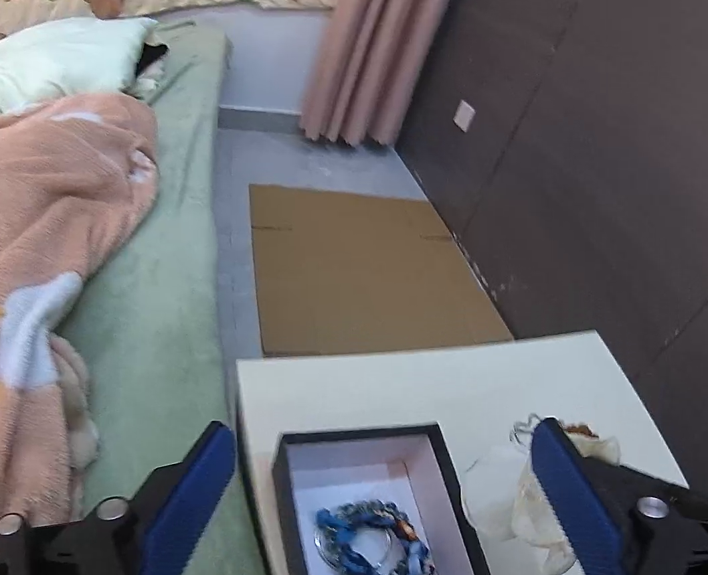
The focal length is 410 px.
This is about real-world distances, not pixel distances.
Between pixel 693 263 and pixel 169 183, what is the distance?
91.7 centimetres

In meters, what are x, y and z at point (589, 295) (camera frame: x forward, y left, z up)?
(0.872, -0.561, -0.012)

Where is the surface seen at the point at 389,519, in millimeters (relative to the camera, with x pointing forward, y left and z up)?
(242, -22, -153)

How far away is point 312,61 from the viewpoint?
1.504m

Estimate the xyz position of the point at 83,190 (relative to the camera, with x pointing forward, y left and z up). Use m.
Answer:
(0.359, 0.286, 0.106)

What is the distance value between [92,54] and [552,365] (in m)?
0.854

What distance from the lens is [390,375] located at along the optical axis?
13.89 inches

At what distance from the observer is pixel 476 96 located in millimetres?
1281

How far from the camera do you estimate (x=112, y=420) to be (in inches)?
9.97

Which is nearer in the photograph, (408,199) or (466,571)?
(466,571)

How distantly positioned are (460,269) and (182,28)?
1283 mm

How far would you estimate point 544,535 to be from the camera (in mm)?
141

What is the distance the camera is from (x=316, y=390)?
0.322 metres

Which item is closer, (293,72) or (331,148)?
(293,72)

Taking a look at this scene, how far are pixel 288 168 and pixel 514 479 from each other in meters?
1.389

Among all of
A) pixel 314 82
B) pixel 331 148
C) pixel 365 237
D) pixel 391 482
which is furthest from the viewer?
pixel 331 148

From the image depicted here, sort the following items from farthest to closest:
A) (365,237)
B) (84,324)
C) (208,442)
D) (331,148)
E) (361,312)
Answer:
(331,148) > (365,237) > (361,312) > (84,324) > (208,442)

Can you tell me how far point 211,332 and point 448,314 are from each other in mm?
867

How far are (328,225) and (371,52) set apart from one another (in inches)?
28.58

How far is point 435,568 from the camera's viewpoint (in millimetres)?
231

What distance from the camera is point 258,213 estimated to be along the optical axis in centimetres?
123.5

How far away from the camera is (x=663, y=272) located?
26.77 inches
